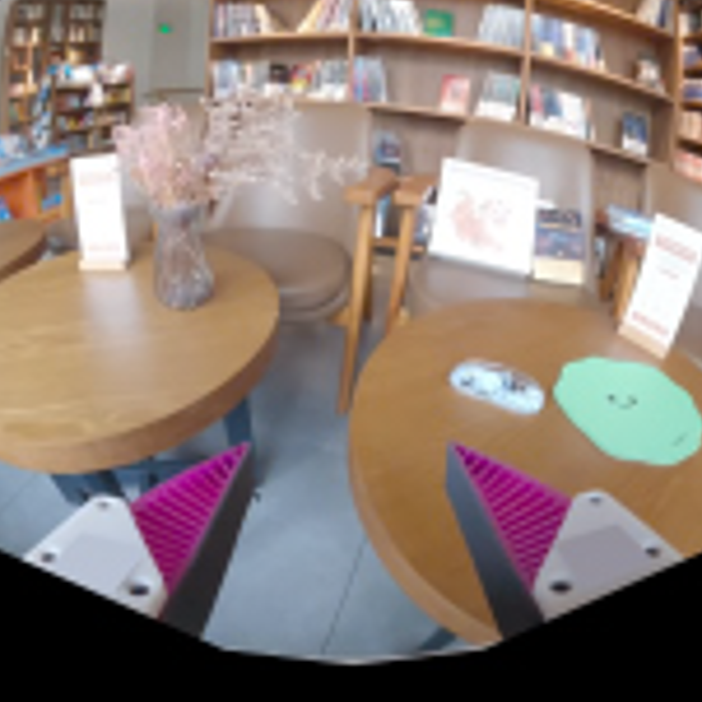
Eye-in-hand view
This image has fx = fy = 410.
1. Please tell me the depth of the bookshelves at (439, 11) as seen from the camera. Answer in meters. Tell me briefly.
It's about 1.55 metres away.
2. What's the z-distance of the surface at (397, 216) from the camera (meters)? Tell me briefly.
2.19 metres.
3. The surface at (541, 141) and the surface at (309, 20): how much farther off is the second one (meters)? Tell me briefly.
Close to 0.56 metres.
